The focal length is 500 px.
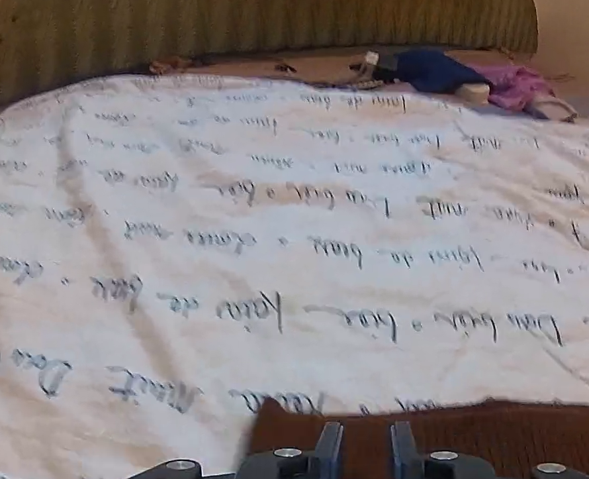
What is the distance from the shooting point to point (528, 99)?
919 mm

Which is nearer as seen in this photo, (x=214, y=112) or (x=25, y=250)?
(x=25, y=250)

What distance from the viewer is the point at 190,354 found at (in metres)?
0.23

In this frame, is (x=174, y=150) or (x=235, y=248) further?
(x=174, y=150)

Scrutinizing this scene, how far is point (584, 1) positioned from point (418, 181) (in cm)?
203.4

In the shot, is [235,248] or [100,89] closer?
[235,248]

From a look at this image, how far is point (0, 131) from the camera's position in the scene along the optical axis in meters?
0.49

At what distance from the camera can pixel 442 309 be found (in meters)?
0.28

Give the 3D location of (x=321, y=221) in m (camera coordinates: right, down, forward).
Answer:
(0.019, -0.013, 0.347)

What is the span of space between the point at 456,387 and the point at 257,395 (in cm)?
9.6

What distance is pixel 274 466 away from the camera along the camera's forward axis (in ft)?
0.30

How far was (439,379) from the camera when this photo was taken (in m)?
0.23

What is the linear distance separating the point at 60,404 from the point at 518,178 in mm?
419

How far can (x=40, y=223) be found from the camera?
1.028ft

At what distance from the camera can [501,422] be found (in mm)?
190

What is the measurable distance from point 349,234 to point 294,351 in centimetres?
11.9

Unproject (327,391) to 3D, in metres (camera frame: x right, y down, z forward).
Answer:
(0.015, 0.069, 0.219)
